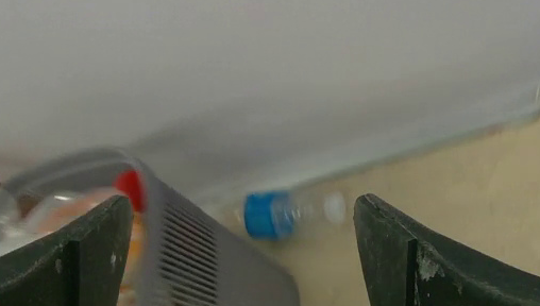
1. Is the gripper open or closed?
Wide open
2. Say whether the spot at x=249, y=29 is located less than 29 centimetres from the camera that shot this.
no
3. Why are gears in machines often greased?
Grease reduces friction and wear between the moving teeth.
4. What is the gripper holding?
The gripper doesn't appear to be holding anything.
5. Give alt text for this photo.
A blurry view between two dark gripper fingers shows a grey container and a clear item with a blue band lying by a pale wall.
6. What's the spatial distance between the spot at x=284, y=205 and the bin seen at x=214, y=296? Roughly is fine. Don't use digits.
twenty-one centimetres
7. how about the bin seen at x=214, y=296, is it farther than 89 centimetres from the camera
no
